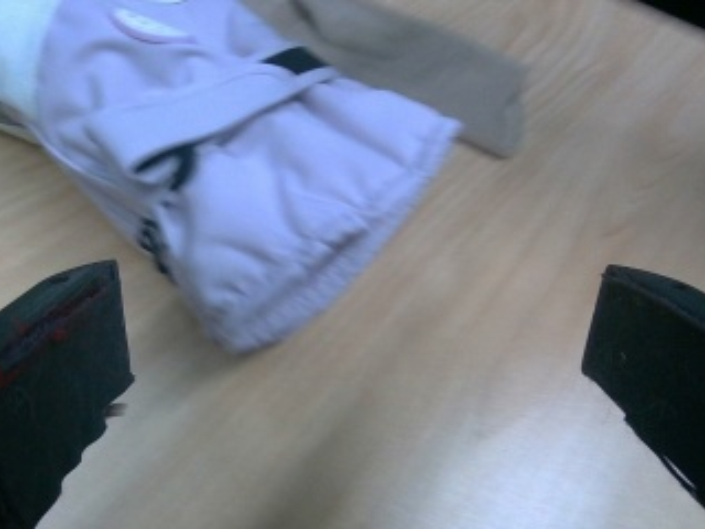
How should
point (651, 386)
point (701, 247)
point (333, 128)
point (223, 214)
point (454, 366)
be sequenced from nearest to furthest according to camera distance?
point (651, 386), point (223, 214), point (333, 128), point (454, 366), point (701, 247)

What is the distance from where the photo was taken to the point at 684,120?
0.312 metres

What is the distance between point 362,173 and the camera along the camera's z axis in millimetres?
153

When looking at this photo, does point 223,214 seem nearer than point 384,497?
Yes

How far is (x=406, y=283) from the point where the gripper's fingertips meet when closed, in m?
0.101

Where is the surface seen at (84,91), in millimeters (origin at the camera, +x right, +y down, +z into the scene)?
(-91, -59, 155)

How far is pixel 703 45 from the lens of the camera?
14.45 inches

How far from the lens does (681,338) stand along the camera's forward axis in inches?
2.97

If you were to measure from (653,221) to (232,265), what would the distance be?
223 mm

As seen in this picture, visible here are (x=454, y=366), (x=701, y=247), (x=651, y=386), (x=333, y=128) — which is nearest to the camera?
(x=651, y=386)

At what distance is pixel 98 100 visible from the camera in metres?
0.154

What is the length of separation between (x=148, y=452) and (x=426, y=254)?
5.50 inches

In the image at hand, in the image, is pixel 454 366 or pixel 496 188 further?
pixel 496 188

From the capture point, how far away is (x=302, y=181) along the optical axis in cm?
15.0

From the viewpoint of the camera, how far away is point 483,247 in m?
0.230

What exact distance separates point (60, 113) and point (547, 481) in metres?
0.214

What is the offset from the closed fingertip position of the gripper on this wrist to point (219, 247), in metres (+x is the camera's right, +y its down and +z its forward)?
(-0.039, -0.013, 0.026)

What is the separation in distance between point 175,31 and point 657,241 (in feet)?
0.790

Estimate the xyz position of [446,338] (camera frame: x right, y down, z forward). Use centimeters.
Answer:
(3.8, 3.0, 20.0)

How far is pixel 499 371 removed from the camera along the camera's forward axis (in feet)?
0.642

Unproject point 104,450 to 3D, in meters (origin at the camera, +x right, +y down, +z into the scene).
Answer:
(-0.084, 0.063, 0.154)

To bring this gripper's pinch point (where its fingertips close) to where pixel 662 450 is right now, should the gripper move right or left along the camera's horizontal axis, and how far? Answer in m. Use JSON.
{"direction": "right", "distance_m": 0.050}

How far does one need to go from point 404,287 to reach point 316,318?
0.042 meters

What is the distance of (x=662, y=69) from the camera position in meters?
0.341

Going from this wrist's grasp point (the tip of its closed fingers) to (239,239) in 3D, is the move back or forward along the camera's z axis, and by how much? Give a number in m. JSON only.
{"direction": "forward", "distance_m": 0.026}

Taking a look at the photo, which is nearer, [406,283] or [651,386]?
[651,386]

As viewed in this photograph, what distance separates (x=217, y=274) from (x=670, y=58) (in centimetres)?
36.6
